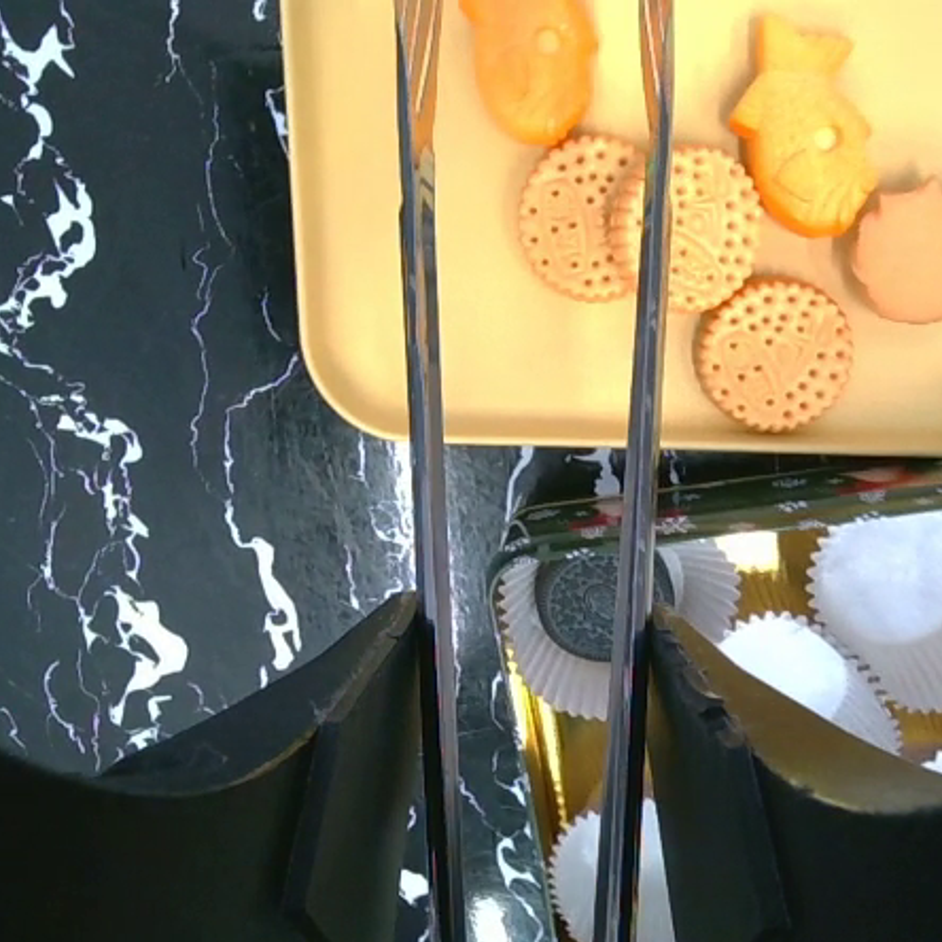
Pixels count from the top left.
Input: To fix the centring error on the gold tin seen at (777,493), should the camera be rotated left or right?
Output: Right
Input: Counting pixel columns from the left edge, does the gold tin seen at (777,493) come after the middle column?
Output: Yes
